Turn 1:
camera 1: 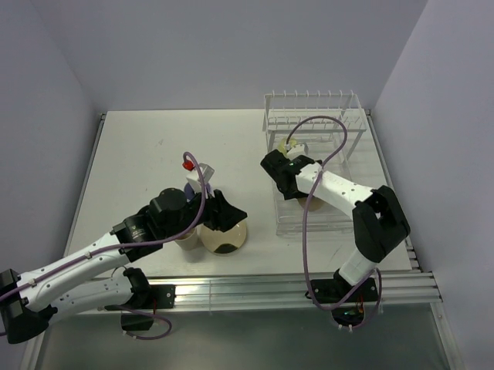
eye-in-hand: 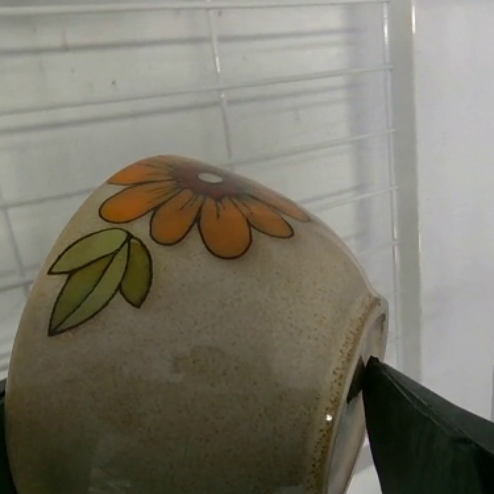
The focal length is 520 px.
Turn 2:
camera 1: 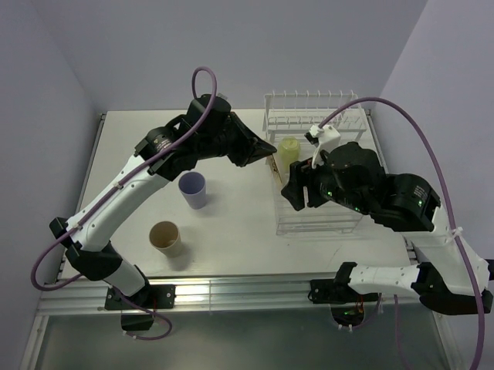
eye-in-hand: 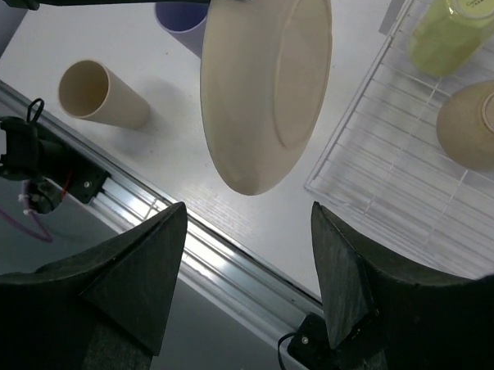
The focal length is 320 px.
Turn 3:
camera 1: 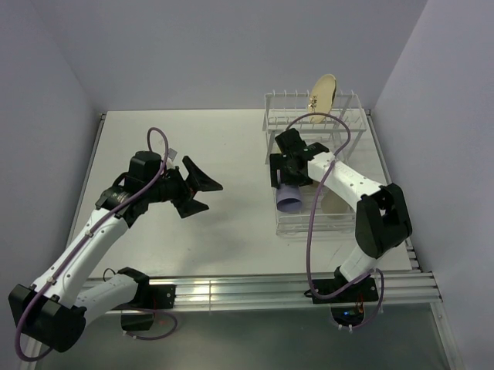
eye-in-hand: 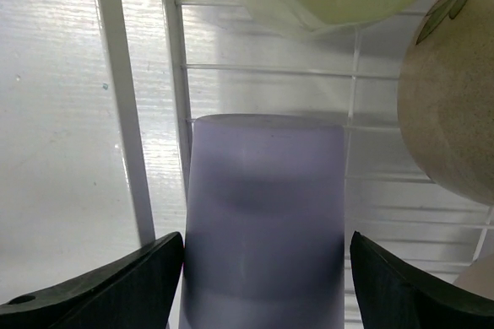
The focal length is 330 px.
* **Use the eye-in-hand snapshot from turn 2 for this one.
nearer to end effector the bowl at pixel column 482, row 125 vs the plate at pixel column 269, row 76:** the plate
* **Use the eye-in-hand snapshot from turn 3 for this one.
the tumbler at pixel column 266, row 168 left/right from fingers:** right: 0.2 centimetres
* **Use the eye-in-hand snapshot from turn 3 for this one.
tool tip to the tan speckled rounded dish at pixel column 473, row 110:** 9.6 centimetres
